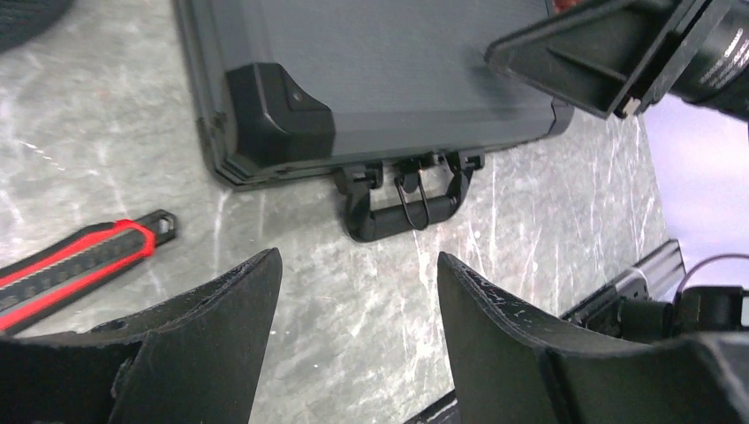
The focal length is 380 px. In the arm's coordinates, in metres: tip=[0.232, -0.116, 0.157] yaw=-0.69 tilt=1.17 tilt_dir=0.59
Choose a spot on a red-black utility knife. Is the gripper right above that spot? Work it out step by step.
Red-black utility knife: at (45, 282)
Where the gripper would land: (247, 270)
Error right in the image ≈ -0.108 m
Error up in the image ≈ -0.010 m
Image right, in the arm's axes = (cos(yaw), sin(yaw)) = (cos(-0.69), sin(-0.69)) = (0.771, -0.637)
Image up, in the arm's axes = (-sin(yaw), cos(yaw)) = (0.637, 0.771)
Move = error right · image right + error up · image up = -0.108 · (0.771, -0.637) + (-0.010) · (0.637, 0.771) = (-0.090, 0.061) m
Target = tip + move = (0.232, -0.116) + (-0.090, 0.061) = (0.142, -0.055) m
Length of the move = √((-0.090)² + 0.061²) = 0.109 m
Lined up (within 0.02 m)? 0.109 ≥ 0.02, so no
